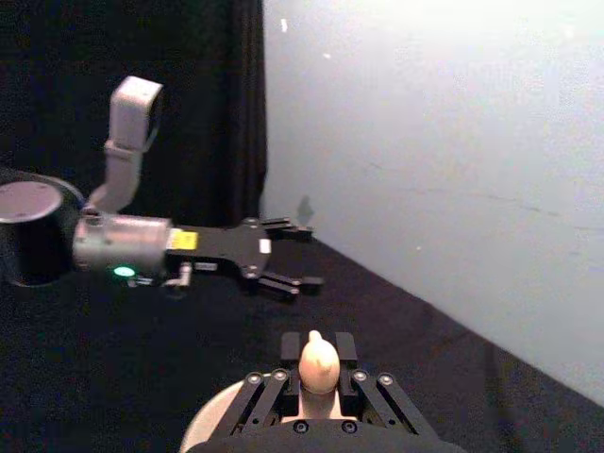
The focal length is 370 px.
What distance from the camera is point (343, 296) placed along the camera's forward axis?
56.5 centimetres

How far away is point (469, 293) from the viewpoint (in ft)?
1.641

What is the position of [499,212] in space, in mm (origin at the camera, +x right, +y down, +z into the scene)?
(244, -17, 452)

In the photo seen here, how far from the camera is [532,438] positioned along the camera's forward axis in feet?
1.070

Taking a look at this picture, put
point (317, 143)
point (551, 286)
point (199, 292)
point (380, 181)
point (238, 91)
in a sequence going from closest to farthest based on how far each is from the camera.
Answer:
1. point (551, 286)
2. point (199, 292)
3. point (380, 181)
4. point (317, 143)
5. point (238, 91)

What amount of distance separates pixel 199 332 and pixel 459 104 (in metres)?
0.440

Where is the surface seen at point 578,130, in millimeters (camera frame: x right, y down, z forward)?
(280, -97, 371)

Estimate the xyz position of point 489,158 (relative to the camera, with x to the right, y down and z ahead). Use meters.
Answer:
(0.233, -0.085, 0.456)

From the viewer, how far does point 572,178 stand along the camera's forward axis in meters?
0.380

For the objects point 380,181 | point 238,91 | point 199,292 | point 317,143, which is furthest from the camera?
point 238,91

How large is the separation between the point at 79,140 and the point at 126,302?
49.5 centimetres

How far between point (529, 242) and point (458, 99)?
0.661 feet

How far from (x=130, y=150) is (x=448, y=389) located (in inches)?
14.71

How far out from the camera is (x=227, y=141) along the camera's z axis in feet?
3.203

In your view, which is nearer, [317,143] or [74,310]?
[74,310]

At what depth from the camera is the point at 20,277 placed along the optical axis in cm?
32.3

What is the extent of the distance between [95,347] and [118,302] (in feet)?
0.346

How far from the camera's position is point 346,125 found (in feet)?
2.256

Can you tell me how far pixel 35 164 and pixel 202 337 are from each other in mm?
630

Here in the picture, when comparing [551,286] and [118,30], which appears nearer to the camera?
[551,286]

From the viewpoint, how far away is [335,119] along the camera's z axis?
2.343ft

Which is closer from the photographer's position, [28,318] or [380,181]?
[28,318]

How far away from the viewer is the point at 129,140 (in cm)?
26.5
